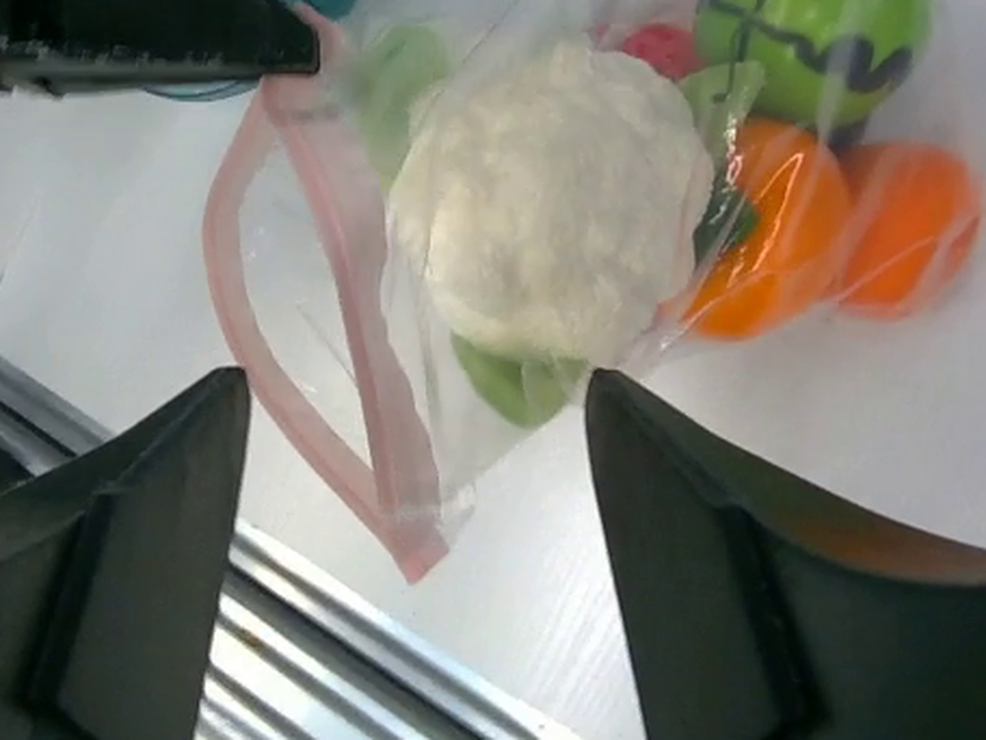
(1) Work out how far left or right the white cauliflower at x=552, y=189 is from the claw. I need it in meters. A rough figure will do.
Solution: 0.04 m to the right
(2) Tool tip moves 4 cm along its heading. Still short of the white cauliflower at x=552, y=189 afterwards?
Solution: yes
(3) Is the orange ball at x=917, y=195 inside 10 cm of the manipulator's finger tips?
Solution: no
